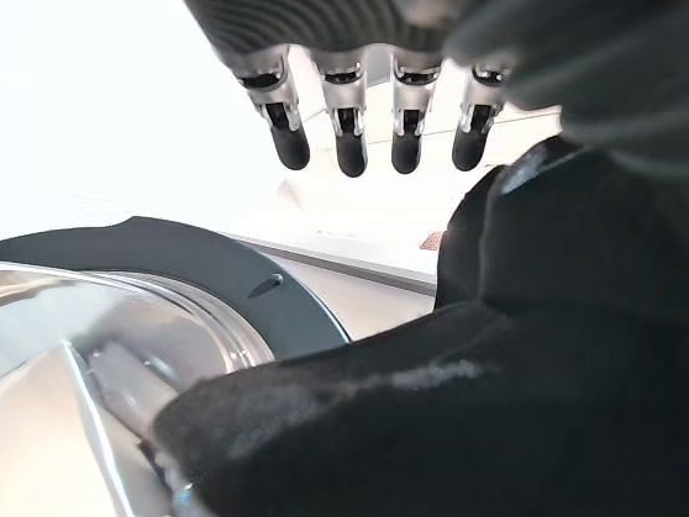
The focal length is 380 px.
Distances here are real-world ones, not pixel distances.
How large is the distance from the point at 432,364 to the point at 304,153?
0.114 meters

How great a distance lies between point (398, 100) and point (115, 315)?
228 millimetres

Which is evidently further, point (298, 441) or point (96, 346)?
point (96, 346)

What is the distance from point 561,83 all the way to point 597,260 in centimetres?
3.4

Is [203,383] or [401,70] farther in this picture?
[401,70]

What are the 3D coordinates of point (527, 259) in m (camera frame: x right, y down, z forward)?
(0.037, 0.000, 0.077)

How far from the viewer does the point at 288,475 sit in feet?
0.251

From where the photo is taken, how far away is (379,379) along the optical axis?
0.245 ft

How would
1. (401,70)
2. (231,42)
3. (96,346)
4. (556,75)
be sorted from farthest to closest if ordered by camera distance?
(96,346), (401,70), (231,42), (556,75)

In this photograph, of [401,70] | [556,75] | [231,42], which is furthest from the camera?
[401,70]

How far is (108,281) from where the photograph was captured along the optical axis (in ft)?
0.849

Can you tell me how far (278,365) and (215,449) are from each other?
0.021m

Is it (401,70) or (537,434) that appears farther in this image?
(401,70)

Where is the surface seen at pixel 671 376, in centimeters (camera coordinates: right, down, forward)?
(5.7, 2.1, 6.5)

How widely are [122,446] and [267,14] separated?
0.830ft

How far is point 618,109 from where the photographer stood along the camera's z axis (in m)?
0.060

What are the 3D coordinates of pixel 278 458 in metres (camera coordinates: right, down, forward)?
(-0.014, 0.041, 0.078)

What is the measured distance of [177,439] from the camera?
0.080 meters

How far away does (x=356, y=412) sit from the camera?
72 mm

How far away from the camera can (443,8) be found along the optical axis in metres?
0.062

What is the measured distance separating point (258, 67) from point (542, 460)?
0.109 m

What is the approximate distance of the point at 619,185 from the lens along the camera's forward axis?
0.072m

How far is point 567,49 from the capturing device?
0.187 feet
